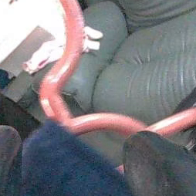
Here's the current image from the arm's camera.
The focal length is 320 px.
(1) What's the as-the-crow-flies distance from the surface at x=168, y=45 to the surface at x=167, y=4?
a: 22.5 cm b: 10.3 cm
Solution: a
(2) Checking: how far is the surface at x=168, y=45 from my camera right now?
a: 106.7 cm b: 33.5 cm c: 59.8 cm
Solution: a
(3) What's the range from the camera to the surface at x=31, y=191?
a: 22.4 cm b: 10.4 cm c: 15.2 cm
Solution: b
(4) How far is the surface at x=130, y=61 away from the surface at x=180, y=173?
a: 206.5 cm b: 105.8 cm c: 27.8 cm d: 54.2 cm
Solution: b
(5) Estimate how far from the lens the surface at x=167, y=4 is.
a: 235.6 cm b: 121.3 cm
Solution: b
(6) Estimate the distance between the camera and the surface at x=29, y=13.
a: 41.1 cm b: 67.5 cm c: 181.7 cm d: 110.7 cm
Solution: d
